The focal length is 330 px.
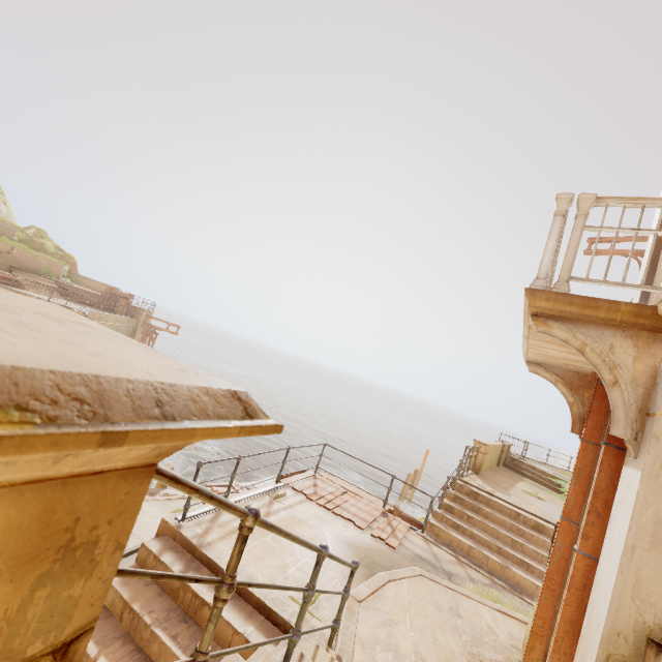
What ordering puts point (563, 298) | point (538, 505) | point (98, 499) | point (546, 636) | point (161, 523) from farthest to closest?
1. point (538, 505)
2. point (161, 523)
3. point (546, 636)
4. point (563, 298)
5. point (98, 499)

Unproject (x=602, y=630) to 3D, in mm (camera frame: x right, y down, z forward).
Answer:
(2051, 2262, 2500)

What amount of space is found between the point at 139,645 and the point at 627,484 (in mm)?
5656

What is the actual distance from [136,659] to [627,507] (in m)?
5.44

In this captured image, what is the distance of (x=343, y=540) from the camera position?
22.4ft

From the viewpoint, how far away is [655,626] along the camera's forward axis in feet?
7.54

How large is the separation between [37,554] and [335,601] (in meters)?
5.88

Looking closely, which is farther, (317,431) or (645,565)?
(317,431)

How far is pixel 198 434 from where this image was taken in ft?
1.57

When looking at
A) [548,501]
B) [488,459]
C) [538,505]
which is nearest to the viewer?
[538,505]

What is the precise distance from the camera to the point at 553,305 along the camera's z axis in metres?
3.24

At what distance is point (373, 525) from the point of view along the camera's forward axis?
26.2 ft

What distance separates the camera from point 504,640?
5145 millimetres

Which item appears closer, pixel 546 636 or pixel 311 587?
pixel 311 587

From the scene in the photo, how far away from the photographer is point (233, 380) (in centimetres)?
7288

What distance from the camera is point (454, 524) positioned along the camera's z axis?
8.80 m

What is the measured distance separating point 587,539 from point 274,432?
162 inches

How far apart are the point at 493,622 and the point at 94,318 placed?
92.8 feet

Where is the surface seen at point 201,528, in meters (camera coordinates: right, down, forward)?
(-2.19, 3.33, 5.59)

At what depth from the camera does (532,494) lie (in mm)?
12117

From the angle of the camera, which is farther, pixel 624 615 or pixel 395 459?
pixel 395 459

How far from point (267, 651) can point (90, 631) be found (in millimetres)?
2808

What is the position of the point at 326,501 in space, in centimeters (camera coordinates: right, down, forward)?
(-12, 427, 830)
